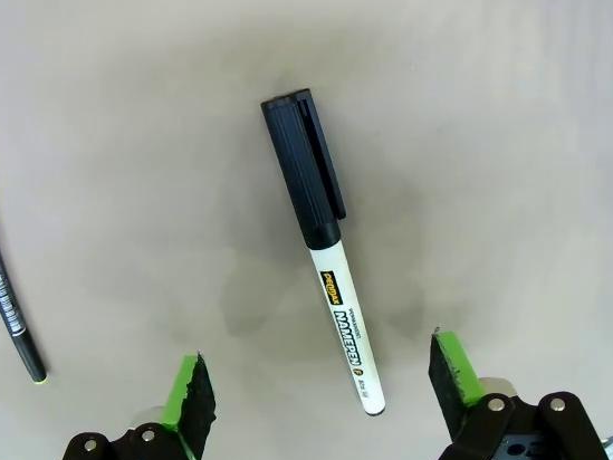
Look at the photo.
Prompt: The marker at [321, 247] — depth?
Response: Looks like 13.4 cm.

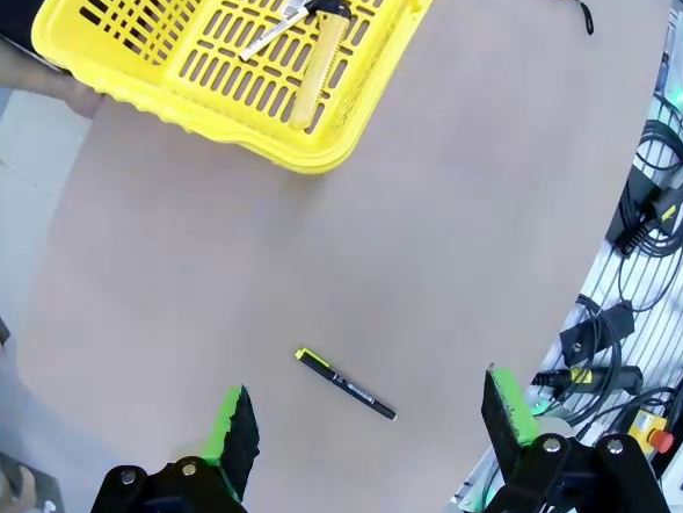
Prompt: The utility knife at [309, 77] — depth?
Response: Looks like 39.4 cm.

